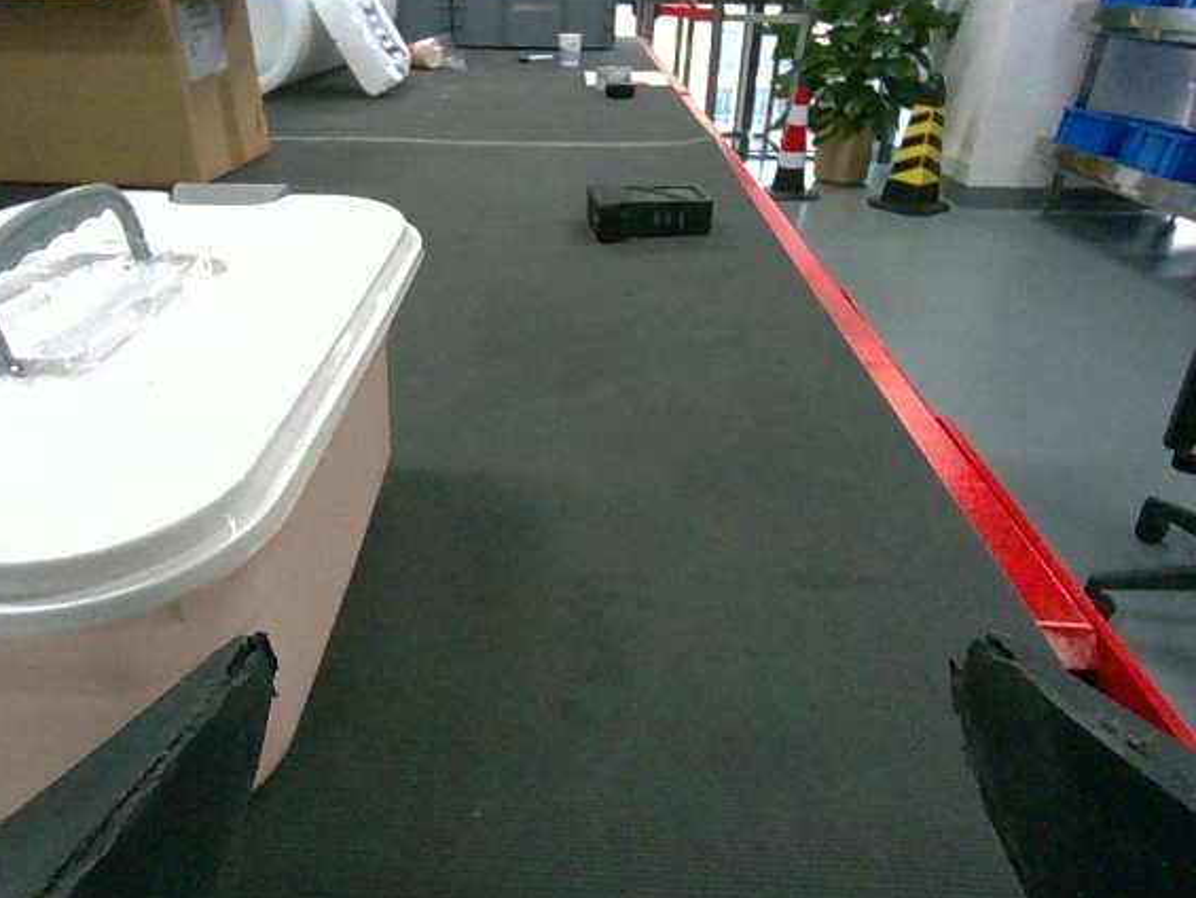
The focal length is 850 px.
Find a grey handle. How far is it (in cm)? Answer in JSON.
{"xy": [30, 231], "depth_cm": 32.5}
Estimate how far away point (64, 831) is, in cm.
7.0
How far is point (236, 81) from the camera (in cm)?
126.4
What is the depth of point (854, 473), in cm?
55.3
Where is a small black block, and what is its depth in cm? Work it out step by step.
Position in the image: (646, 208)
Edges: (587, 213), (712, 213)
Apparent span = 712 - 587 = 125 px
Physical span ~ 14.9 cm
Depth = focal length * physical span / apparent span = 850 * 14.9 / 125 = 101.3 cm
